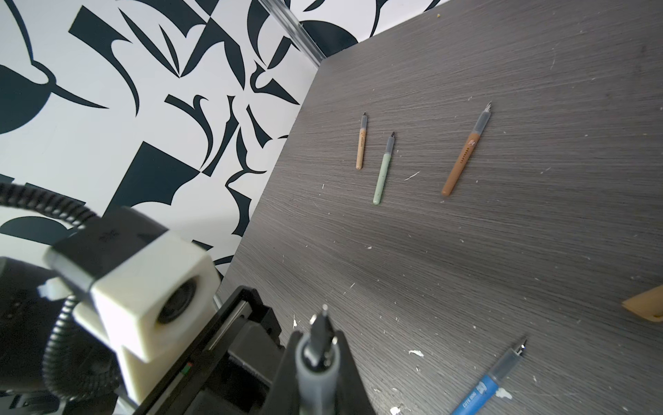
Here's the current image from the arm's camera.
Q: Can you tell how far the pale green pen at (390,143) is from the camera, in cm? A rough figure will do.
A: About 39 cm.
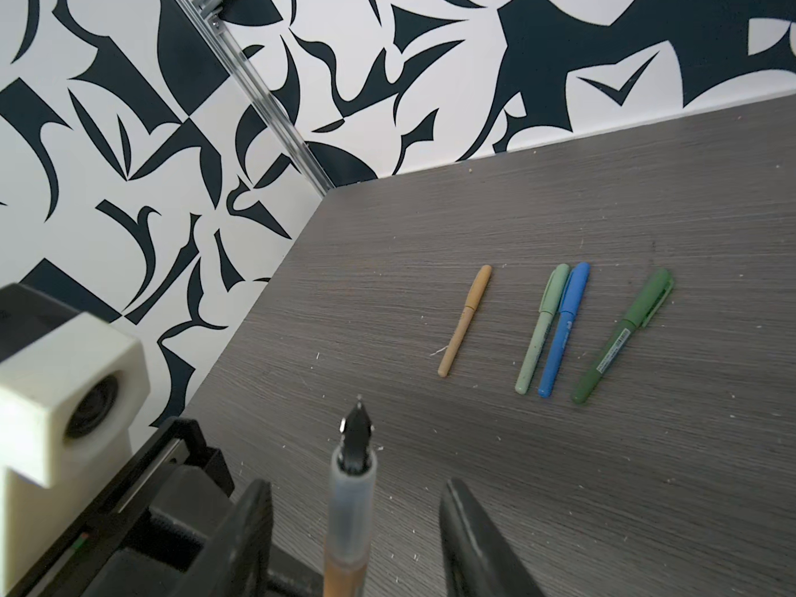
Q: Can you tell how far the tan pen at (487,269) is from the camera, in cm? A rough figure will do.
A: About 45 cm.
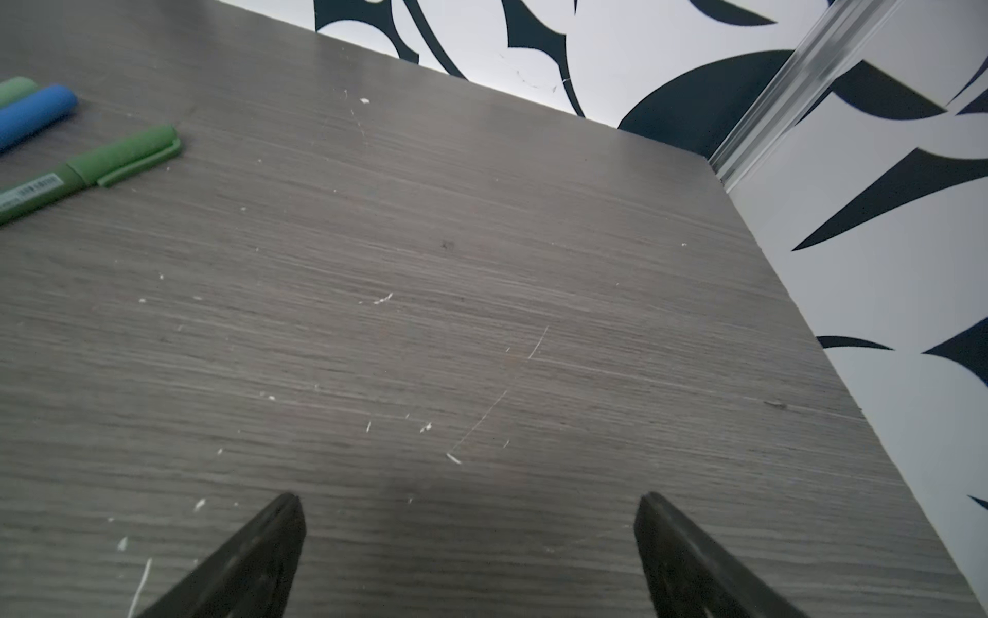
Q: Can you tell how far the pen at (121,159) is from the camera, in cm? A rough figure will do.
A: About 20 cm.
